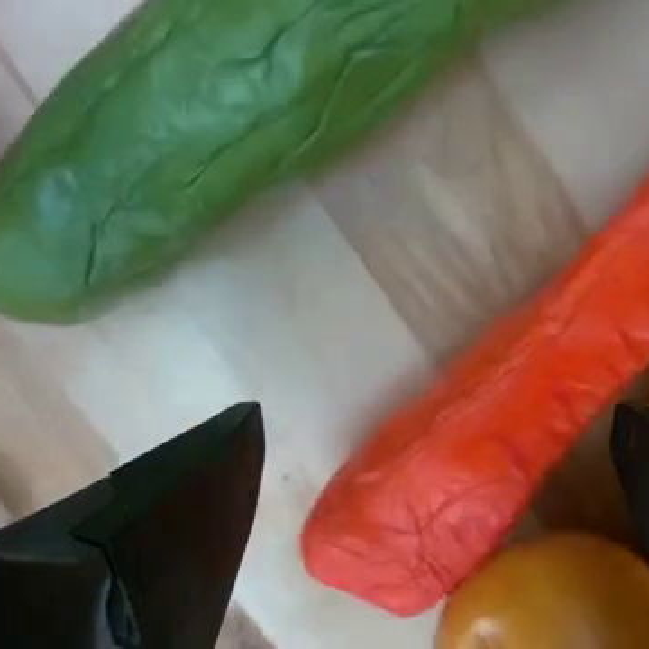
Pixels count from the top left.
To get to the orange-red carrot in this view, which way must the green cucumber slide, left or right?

right

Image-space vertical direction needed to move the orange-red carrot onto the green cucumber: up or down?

up

